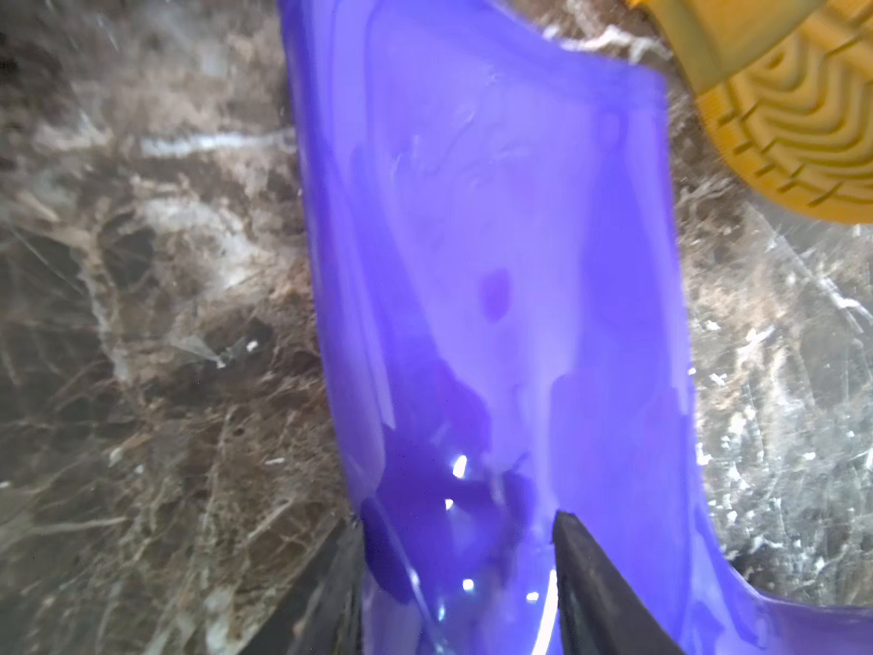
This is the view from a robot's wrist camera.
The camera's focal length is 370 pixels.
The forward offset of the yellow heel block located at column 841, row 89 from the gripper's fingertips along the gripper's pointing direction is 0.131 metres.
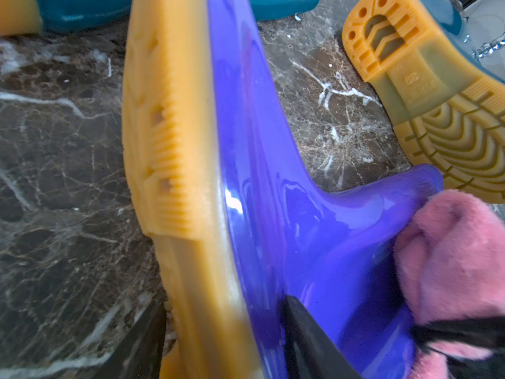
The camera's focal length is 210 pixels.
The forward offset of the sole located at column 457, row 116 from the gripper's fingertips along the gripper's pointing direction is 0.142 metres.
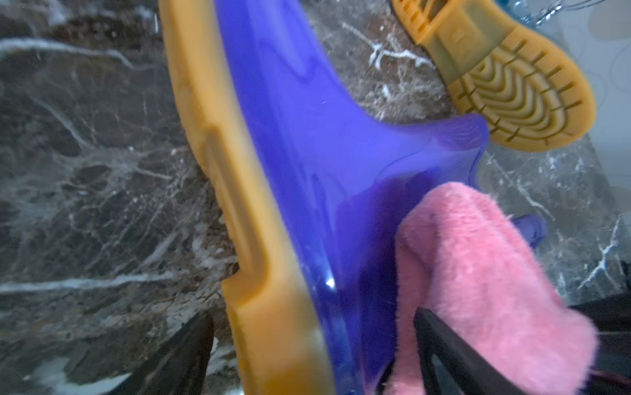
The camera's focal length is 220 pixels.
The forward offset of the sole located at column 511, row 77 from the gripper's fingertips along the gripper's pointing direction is 0.180 metres.
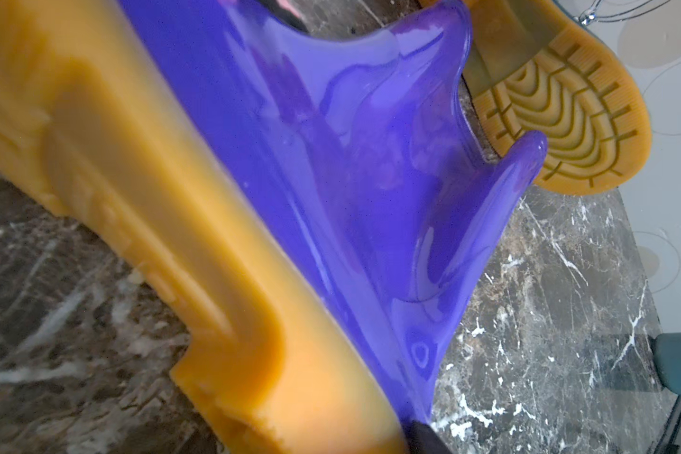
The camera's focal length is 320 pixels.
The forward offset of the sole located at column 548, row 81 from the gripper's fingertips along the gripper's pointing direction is 0.203 metres.
